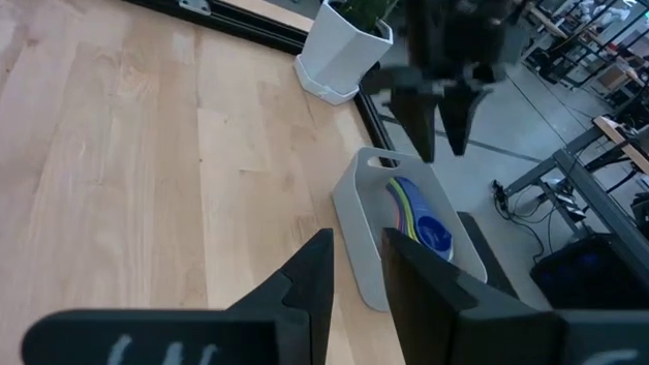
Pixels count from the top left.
What distance separates the surface at (234,32) from the camera, in metres? Number only.
Answer: 0.572
In this picture, how far from the camera is the surface at (416,342), in metres? Number only.
Answer: 0.076
Please identify which of the surface at (495,178) and the surface at (281,295) is nearest the camera.
Answer: surface at (281,295)
What distance separates the surface at (561,229) from the camera, in metres? Number only.
Answer: 2.816
What distance is the surface at (372,344) from the camera at, in metres? Number only.
Answer: 0.354
